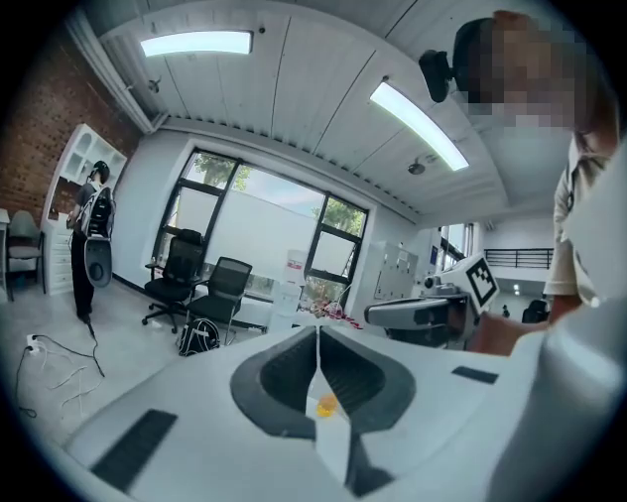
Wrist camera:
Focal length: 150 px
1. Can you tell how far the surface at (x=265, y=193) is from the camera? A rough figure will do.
2.4 meters
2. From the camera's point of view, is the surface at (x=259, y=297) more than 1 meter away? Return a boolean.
true
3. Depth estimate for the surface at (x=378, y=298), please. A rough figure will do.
2.1 meters
